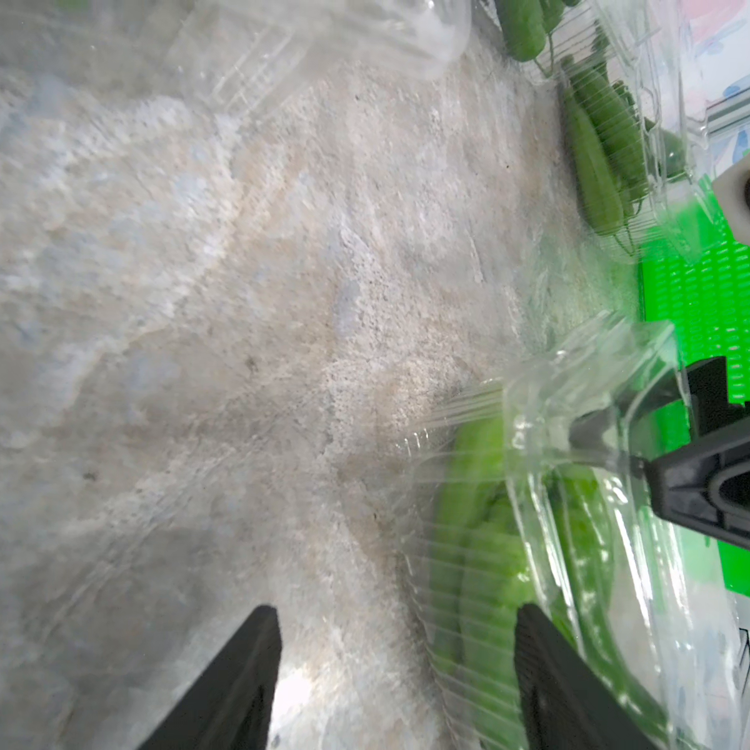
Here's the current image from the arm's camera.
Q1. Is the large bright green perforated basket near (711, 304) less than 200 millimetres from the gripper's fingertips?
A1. No.

